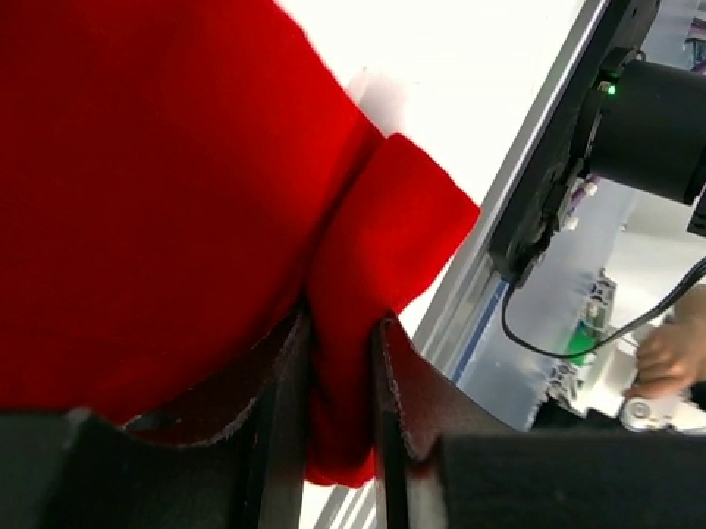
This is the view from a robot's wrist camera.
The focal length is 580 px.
Where along the depth axis is the surface at x=326, y=355, counting from the camera? Tell me briefly. Around 0.131 m.
Check whether the distance from the camera to the surface at x=395, y=416 is below 0.1 m. Yep.
What depth does the camera see the surface at x=320, y=37 at? Tell me briefly. Close to 0.120 m.
Estimate the distance from the camera to the surface at x=565, y=249. Tell me briefly. The depth is 0.451 m.
